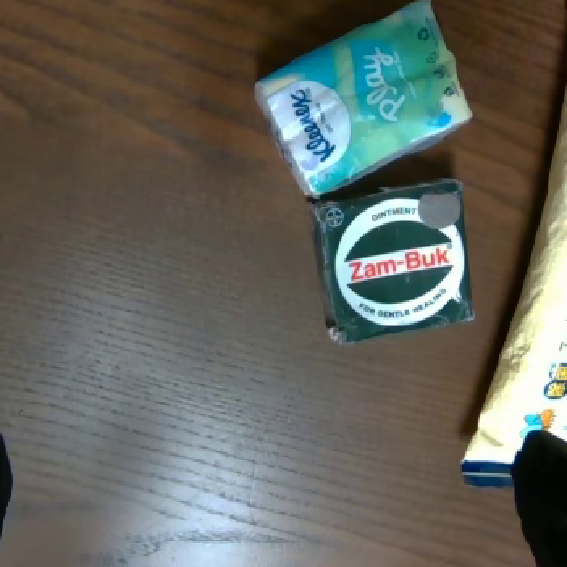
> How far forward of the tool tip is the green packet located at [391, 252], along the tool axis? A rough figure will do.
Still 14 cm.
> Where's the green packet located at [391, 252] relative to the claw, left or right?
For the green packet located at [391, 252], it's right.
